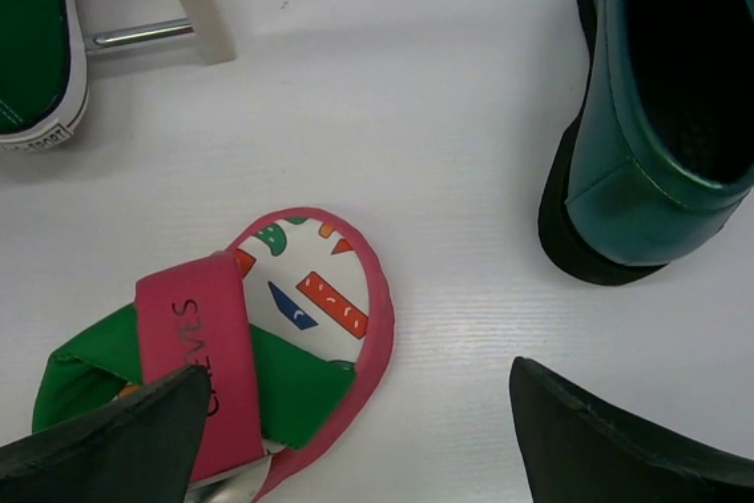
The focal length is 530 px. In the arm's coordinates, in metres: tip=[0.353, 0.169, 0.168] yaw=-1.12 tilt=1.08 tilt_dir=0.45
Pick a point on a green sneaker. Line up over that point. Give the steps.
Green sneaker: pixel (17, 63)
Spot straight below the gripper: (365, 394)
Offset right in the image ≈ -0.155 m
Offset up in the image ≈ 0.145 m
Image right, in the arm's axes = (cos(yaw), sin(yaw)) = (cos(-1.12), sin(-1.12)) = (0.436, -0.900)
Image up, in the arm's axes = (-sin(yaw), cos(yaw)) = (0.900, 0.436)
Move = offset right × image right + offset up × image up = -0.155 × (0.436, -0.900) + 0.145 × (0.900, 0.436) = (0.063, 0.203) m
Goal = tip + move = (0.353, 0.169) + (0.063, 0.203) = (0.416, 0.372) m
Length of the move = √(0.063² + 0.203²) = 0.213 m
Lined up already (within 0.02 m)? 0.213 ≥ 0.02, so no
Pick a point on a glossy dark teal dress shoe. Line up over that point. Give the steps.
Glossy dark teal dress shoe: pixel (623, 157)
Spot straight below the gripper: (365, 394)
Offset right in the image ≈ 0.110 m
Offset up in the image ≈ 0.094 m
Image right, in the arm's axes = (cos(yaw), sin(yaw)) = (cos(-1.12), sin(-1.12)) = (0.436, -0.900)
Image up, in the arm's axes = (-sin(yaw), cos(yaw)) = (0.900, 0.436)
Move = offset right × image right + offset up × image up = 0.110 × (0.436, -0.900) + 0.094 × (0.900, 0.436) = (0.133, -0.058) m
Goal = tip + move = (0.353, 0.169) + (0.133, -0.058) = (0.486, 0.111) m
Length of the move = √(0.133² + (-0.058)²) = 0.145 m
Lined up already (within 0.02 m)? 0.145 ≥ 0.02, so no
